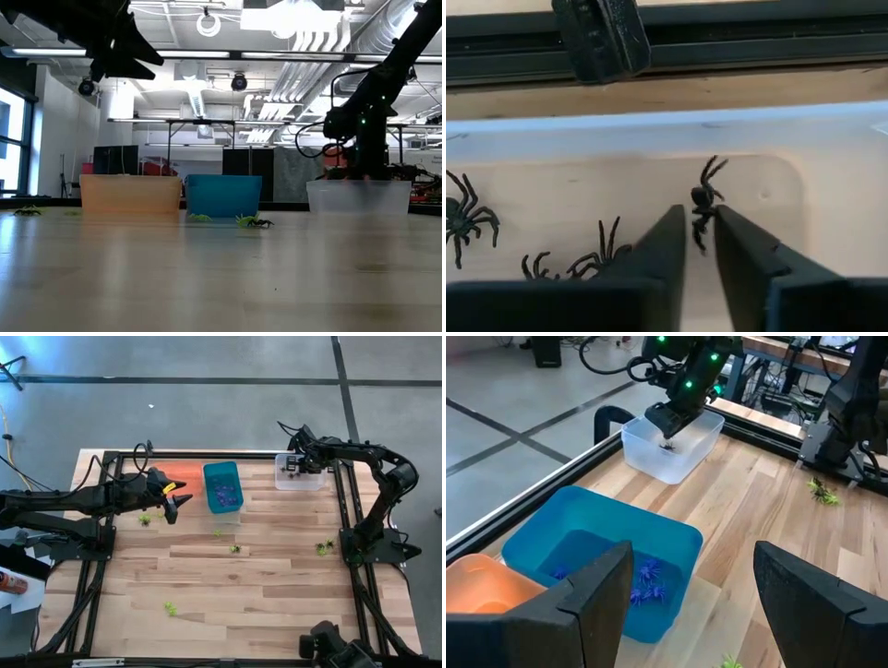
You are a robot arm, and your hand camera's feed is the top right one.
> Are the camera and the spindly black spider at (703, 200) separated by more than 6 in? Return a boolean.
False
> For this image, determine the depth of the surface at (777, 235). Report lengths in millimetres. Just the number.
116
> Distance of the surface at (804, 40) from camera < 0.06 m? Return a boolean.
False
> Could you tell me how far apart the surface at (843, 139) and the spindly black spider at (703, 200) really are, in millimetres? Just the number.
62
